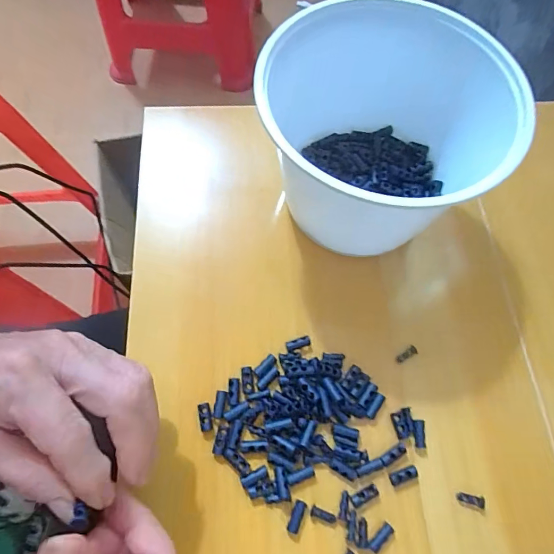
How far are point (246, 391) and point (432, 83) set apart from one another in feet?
0.908

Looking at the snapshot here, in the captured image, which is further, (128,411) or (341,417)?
(341,417)

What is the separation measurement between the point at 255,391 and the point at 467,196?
0.183 metres

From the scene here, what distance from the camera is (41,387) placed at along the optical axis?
180mm

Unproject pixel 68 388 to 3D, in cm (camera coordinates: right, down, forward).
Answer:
(-9.9, 5.3, 19.0)

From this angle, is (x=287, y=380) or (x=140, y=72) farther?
(x=140, y=72)

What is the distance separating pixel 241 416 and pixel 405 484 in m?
0.118

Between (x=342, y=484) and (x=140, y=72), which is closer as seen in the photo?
(x=342, y=484)

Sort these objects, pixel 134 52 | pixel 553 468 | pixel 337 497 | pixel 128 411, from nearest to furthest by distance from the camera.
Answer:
pixel 128 411 < pixel 337 497 < pixel 553 468 < pixel 134 52

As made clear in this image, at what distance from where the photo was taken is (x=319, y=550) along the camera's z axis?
0.246 metres

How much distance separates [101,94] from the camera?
1133mm

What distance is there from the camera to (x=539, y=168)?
1.589 ft

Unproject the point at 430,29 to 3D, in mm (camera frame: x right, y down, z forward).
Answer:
(105, -169, 269)

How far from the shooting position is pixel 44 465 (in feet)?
0.621

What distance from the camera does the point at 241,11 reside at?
1227 millimetres

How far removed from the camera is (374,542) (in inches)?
9.56

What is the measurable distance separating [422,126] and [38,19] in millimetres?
1441

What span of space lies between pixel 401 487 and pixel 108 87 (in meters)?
1.208

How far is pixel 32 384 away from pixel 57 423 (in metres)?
0.020

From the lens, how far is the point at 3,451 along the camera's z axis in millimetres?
184

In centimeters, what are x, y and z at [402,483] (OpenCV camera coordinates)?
(8.3, 13.7, 25.8)

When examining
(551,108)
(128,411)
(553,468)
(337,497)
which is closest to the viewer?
(128,411)

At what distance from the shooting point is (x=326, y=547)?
245 millimetres
